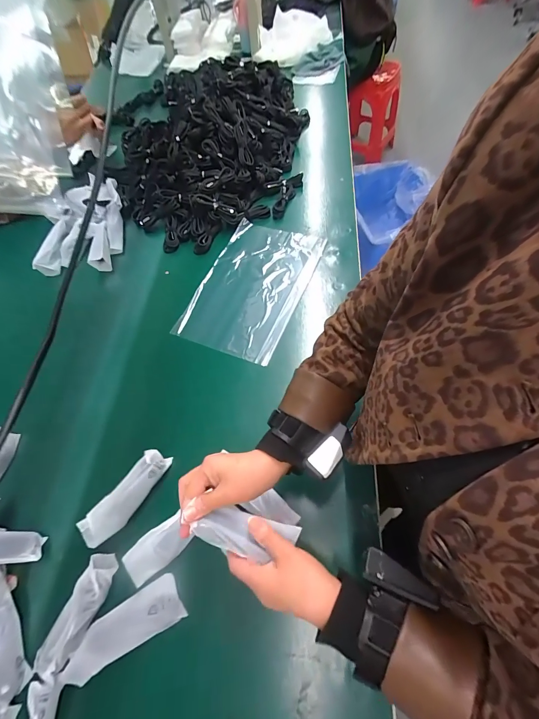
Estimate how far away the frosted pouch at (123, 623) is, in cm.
41.8
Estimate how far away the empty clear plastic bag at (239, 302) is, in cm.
70.8
